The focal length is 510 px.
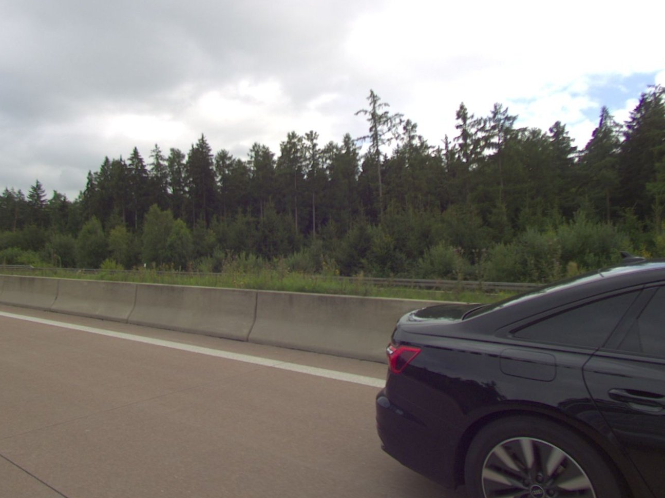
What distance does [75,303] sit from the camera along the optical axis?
11704mm

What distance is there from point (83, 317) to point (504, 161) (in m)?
77.8

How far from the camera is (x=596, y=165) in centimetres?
8367

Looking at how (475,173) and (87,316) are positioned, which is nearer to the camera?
(87,316)

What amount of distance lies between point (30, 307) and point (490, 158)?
76859 mm

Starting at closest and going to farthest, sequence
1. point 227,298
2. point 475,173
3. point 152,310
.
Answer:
point 227,298 → point 152,310 → point 475,173

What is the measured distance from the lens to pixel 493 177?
80.4 meters

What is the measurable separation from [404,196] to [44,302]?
65.1 meters

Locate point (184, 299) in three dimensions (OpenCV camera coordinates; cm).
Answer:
(-279, 92, 942)

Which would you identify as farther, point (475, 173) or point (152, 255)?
point (475, 173)

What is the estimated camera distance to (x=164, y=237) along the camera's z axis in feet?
208

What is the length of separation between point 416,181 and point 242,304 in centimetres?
6668

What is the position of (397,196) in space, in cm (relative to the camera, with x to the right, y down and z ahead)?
(922, -737, 7498)

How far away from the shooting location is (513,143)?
82608 millimetres

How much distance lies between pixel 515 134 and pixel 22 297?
75016 mm

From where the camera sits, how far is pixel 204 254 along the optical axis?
6110 centimetres

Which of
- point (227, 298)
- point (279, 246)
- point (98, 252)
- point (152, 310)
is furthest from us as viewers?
point (98, 252)

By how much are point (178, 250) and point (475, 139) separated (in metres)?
47.6

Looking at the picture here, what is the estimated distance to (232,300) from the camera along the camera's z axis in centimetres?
863

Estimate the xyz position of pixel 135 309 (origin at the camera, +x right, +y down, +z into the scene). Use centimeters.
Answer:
(-409, 123, 1026)

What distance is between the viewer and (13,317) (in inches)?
447

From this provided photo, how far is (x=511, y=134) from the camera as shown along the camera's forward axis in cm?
7807
